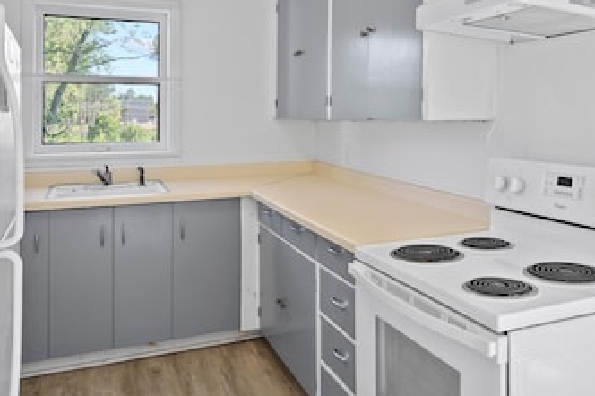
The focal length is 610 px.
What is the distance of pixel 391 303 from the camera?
170 cm

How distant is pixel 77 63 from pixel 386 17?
2.17 m

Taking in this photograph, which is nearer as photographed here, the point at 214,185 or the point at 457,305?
the point at 457,305

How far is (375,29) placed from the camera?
255 centimetres

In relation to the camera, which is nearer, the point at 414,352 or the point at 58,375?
the point at 414,352

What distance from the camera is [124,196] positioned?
3340 millimetres

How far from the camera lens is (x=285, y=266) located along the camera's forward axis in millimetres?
3043

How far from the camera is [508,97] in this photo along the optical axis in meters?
2.23

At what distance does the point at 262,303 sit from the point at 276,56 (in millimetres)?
1647

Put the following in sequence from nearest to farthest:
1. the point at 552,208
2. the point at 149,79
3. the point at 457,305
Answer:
the point at 457,305 < the point at 552,208 < the point at 149,79

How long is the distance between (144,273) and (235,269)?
49 cm

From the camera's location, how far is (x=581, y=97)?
1882mm

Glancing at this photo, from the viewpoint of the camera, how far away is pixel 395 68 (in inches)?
94.2

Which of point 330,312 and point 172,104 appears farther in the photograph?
point 172,104

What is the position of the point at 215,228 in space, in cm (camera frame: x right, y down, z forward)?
(-45, 17, 352)

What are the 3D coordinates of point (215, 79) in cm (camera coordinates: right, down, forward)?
(-52, -77, 404)

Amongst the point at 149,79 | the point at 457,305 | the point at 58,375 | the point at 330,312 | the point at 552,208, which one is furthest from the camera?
the point at 149,79

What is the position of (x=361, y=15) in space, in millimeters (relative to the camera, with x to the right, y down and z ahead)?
(287, -812, 2688)

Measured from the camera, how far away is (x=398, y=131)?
311cm

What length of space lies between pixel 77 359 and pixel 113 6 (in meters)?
2.04

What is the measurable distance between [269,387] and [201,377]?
1.26 ft

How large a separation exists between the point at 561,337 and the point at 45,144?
3261 millimetres

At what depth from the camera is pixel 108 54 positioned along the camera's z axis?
3.89 m
